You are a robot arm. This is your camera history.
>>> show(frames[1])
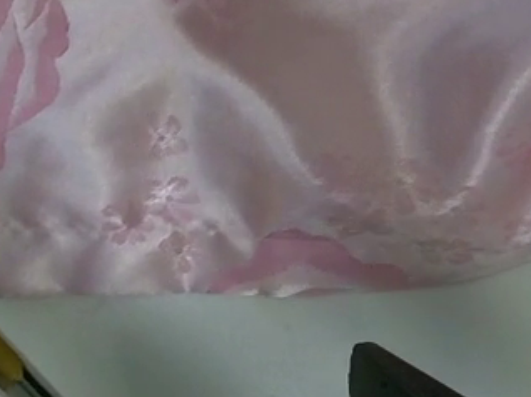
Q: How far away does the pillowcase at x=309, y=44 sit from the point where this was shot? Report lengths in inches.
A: about 8.6 in
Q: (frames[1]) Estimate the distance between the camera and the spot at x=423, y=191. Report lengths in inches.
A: about 8.7 in
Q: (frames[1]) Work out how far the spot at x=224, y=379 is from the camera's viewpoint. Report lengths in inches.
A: about 9.2 in
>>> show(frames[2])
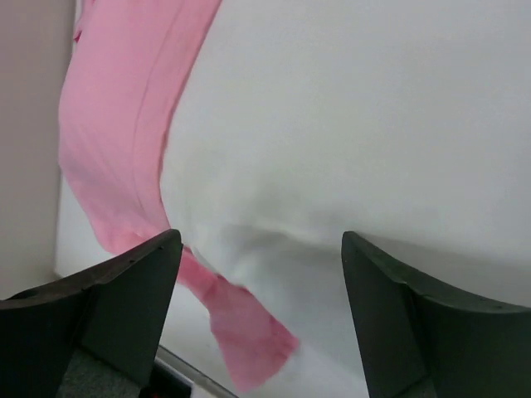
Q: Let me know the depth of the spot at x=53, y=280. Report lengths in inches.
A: about 25.3 in
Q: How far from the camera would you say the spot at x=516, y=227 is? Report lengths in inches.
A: about 4.6 in
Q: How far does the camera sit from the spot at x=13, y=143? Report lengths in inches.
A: about 21.1 in
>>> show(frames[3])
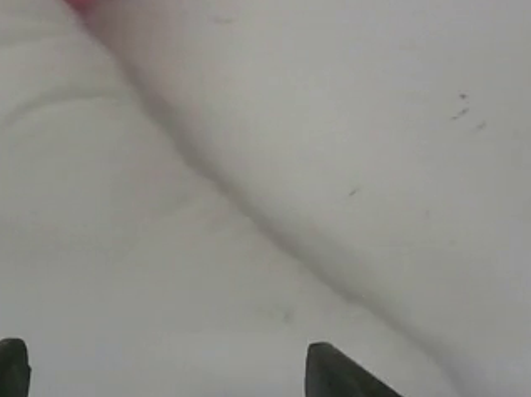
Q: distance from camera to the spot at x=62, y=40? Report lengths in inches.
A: about 11.9 in
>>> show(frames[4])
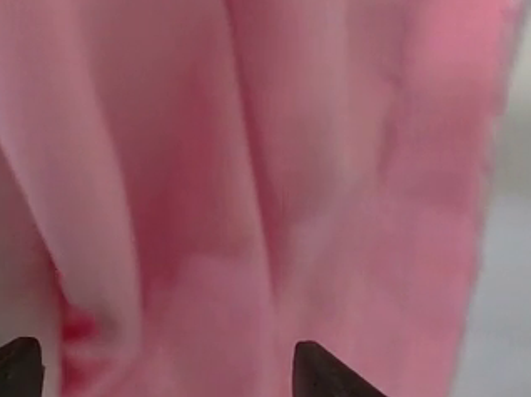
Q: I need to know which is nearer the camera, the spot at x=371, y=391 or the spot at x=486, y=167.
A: the spot at x=371, y=391
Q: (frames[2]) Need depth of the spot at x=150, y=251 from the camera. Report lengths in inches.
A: about 4.5 in
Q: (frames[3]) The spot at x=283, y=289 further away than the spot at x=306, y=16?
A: no
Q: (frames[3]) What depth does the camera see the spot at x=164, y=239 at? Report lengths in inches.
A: about 10.2 in
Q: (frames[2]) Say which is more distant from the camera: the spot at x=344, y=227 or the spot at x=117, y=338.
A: the spot at x=344, y=227
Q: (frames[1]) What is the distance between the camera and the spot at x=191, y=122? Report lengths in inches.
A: about 8.8 in
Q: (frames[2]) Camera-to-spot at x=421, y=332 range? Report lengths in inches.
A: about 2.8 in
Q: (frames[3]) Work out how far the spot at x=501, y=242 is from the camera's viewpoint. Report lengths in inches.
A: about 16.0 in
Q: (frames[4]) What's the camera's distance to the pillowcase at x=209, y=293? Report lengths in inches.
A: about 6.5 in
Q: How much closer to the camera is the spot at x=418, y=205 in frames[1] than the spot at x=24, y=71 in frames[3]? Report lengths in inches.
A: 2.1 in
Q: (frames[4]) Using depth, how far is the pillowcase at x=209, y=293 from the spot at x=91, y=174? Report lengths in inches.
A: about 1.8 in
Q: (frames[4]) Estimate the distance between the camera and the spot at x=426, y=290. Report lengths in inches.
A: about 7.6 in
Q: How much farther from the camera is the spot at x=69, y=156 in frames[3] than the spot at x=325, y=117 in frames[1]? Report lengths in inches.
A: 1.6 in
